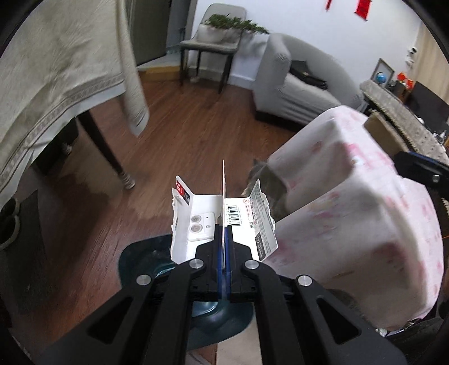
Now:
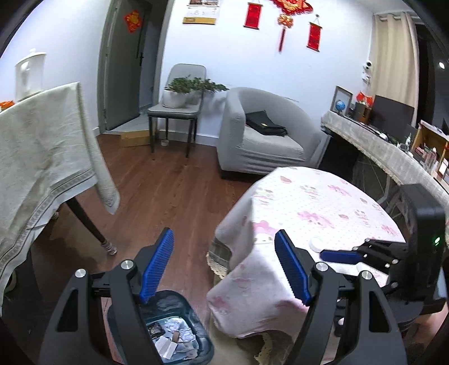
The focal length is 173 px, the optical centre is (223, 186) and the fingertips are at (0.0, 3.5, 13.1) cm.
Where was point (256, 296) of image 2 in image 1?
[348, 238]
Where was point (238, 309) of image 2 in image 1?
[309, 257]
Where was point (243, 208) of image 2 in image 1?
[316, 133]
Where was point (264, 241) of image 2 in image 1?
[364, 165]
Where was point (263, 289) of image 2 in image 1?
[361, 228]
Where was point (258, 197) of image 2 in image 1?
[340, 122]
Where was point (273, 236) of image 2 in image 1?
[371, 162]
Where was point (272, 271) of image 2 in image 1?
[378, 202]
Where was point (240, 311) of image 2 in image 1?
[312, 260]
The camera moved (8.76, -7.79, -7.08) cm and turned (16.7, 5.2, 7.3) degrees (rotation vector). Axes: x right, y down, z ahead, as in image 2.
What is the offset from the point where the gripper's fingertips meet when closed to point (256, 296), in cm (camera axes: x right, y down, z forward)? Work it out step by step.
In image 1: (348, 238)
Lens distortion: too large to triangulate
Depth by eye ≈ 21.3 cm
Right of the camera ≈ 5.0 cm
Down from the camera ≈ 16.1 cm
From the fingertips = (right, down, depth) - fingertips = (5.0, 16.1, 21.3) - (0.0, 3.5, 13.1) = (5.0, 12.6, 8.2) cm
Is that point where the fingertips would close? no
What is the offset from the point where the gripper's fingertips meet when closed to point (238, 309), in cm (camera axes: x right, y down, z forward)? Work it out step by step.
In image 1: (309, 257)
Lens distortion: too large to triangulate
Depth by eye ≈ 24.4 cm
Right of the camera ≈ 2.7 cm
Down from the camera ≈ 21.4 cm
From the fingertips = (right, down, depth) - fingertips = (2.7, 21.4, 24.4) - (0.0, 3.5, 13.1) = (2.7, 17.9, 11.3) cm
Is that point where the fingertips would close? no
